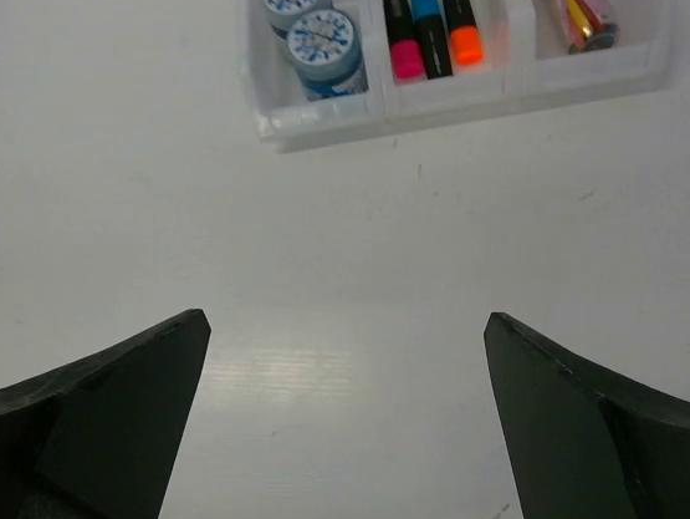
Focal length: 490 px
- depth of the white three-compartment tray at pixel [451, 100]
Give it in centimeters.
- ~43.7cm
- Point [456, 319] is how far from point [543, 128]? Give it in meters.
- ~0.194m
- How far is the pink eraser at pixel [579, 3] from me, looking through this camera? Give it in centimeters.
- ~41.7cm
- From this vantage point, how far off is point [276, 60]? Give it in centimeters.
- ~48.6cm
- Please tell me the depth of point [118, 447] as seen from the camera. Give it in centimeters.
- ~10.0cm
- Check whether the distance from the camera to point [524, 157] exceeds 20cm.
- yes
